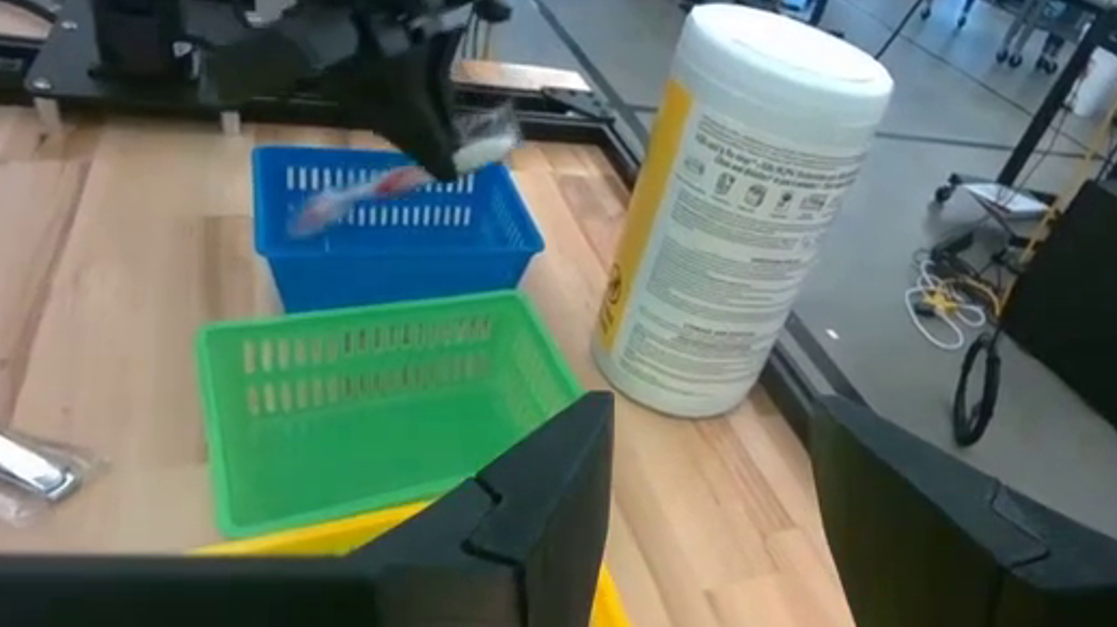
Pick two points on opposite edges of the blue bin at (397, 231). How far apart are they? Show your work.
Actual size ≈ 15.3 cm
Edge pixels: (252, 229), (530, 221)
Size in the image = sqrt((530 - 252)^2 + (229 - 221)^2) = 278 px
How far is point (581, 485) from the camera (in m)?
0.079
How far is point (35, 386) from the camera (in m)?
0.316
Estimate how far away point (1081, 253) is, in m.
2.098
